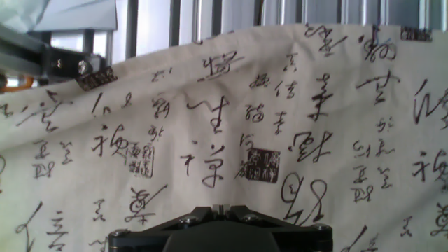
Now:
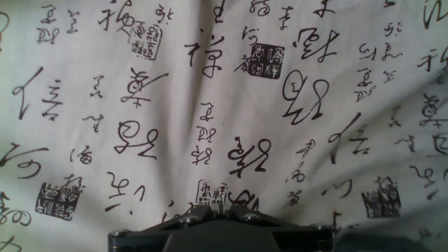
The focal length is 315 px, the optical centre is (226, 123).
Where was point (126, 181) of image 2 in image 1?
out of view
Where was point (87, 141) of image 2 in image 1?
out of view
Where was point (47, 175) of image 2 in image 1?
out of view
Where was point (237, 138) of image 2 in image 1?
out of view
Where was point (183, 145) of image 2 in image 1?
out of view
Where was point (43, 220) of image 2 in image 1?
out of view
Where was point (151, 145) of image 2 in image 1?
out of view
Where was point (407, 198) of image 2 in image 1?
out of view
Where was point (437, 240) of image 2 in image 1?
out of view
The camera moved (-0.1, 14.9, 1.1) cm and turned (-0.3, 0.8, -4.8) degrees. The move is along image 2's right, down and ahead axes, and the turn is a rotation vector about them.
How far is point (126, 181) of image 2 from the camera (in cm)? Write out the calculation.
Same point in image 1: out of view, so can't triangulate
Estimated depth ~ 28.1 cm
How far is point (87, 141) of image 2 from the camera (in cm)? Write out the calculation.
Same point in image 1: out of view, so can't triangulate
Estimated depth ~ 28.1 cm
